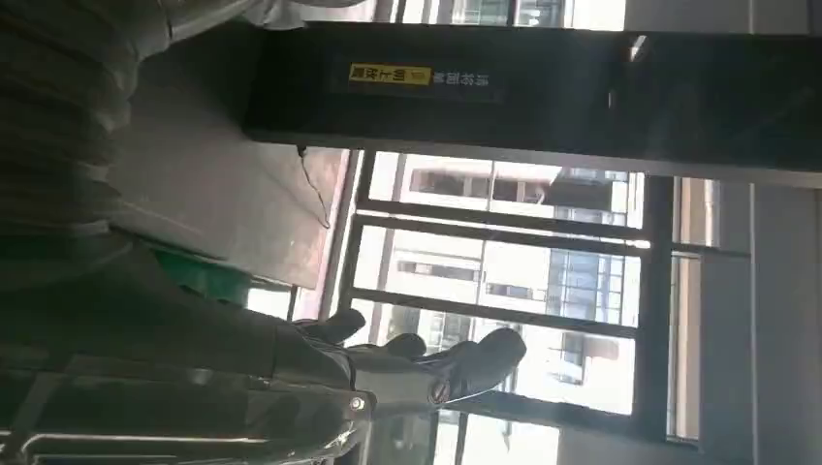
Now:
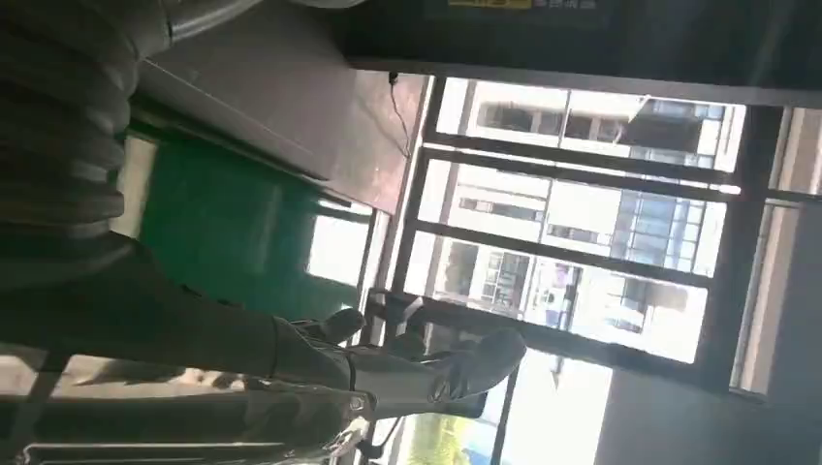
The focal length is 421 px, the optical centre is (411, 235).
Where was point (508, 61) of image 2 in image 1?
[410, 135]
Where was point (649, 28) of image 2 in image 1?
[540, 105]
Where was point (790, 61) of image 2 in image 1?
[662, 136]
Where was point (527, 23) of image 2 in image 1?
[427, 99]
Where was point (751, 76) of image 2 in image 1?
[633, 148]
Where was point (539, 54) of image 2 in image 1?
[440, 128]
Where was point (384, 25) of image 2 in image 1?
[286, 100]
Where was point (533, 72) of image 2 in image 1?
[435, 145]
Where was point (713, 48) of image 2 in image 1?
[597, 123]
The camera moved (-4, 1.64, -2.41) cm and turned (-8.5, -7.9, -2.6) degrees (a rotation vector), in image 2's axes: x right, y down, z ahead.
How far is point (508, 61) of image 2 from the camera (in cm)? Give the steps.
Same point in image 1: (410, 135)
Lens distortion: small
Without the rotation = (410, 135) rotated by (8.5, 7.9, 2.6) degrees = (476, 66)
Shift in x = 476 - 508 = -32 px
Pixels from centre = 476 - 411 = 65 px
Depth = (focal length * move right - pixels from centre * move ahead) / shift = (421 * (-4) - 65 * (-2.41)) / (-32) = (-1684 - (-156.65)) / (-32) = -1527.35 / (-32) = 47.7 cm
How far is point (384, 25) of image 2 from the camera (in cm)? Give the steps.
Same point in image 1: (286, 100)
Lens distortion: small
Without the rotation = (286, 100) rotated by (8.5, 7.9, 2.6) degrees = (349, 28)
Shift in x = 349 - 384 = -35 px
Pixels from centre = 349 - 411 = -62 px
Depth = (focal length * move right - pixels from centre * move ahead) / shift = (421 * (-4) - (-62) * (-2.41)) / (-35) = (-1684 - 149.42) / (-35) = -1833.42 / (-35) = 52.4 cm
